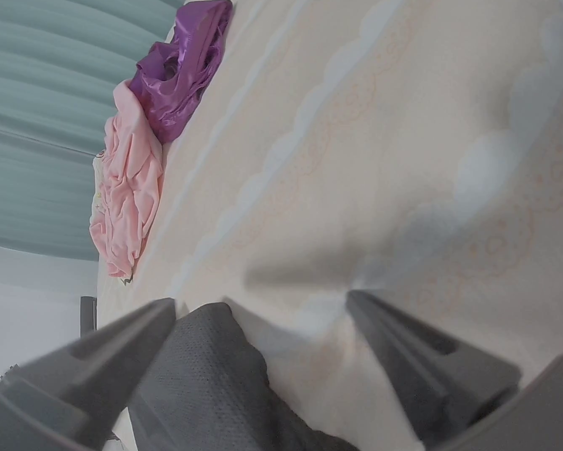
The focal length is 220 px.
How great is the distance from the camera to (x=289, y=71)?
11.0 cm

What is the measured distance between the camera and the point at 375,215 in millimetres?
75

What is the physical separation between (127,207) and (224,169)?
0.196 metres

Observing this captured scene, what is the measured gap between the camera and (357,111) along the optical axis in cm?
8.1

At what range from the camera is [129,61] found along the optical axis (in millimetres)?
906

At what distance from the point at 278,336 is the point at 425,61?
0.129m

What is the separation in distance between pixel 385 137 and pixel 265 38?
5.29 inches

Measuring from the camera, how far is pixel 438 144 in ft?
0.197

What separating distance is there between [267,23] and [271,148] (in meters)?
0.121

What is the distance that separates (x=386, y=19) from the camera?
0.069m

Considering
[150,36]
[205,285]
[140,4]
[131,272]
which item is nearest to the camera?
[205,285]

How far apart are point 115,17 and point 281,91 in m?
1.510

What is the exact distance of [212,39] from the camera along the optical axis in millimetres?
178

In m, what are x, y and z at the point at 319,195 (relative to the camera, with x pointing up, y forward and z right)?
(0.012, 0.092, 0.016)

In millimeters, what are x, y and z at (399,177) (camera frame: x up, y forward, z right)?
(15, 69, 40)

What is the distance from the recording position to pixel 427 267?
0.202 ft

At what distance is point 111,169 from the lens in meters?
0.236

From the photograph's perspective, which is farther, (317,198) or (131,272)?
(131,272)

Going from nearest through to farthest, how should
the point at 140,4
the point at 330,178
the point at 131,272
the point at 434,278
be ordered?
the point at 434,278, the point at 330,178, the point at 131,272, the point at 140,4

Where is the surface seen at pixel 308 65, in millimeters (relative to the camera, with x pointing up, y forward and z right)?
(86, 100, 17)

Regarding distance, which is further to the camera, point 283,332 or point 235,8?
point 235,8

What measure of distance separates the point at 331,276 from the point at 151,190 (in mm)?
253
